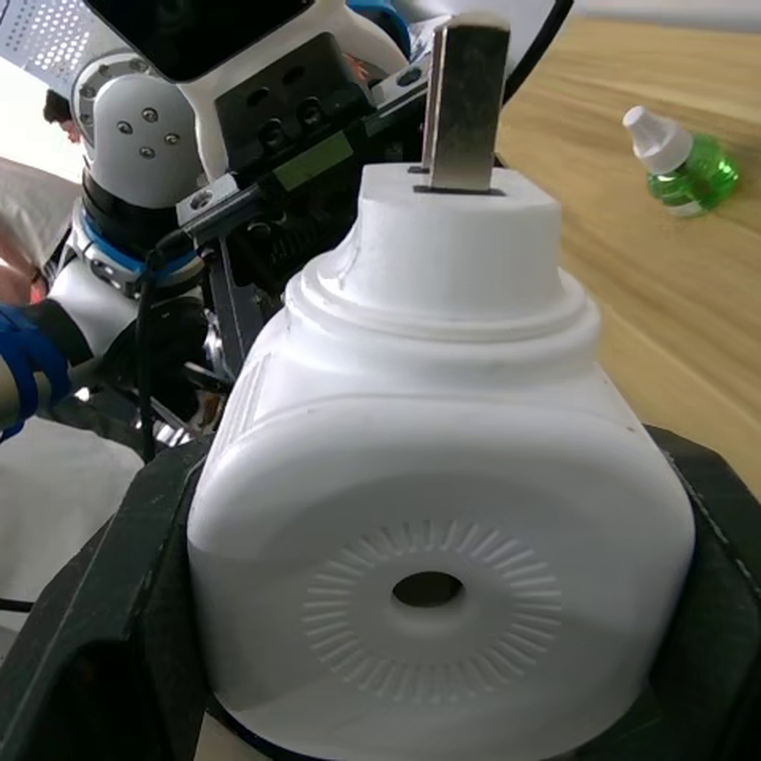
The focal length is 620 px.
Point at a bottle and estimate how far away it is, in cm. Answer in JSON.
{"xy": [692, 173], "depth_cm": 36.2}
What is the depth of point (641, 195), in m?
0.421
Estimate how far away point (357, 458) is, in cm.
6.0
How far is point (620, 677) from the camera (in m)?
0.075
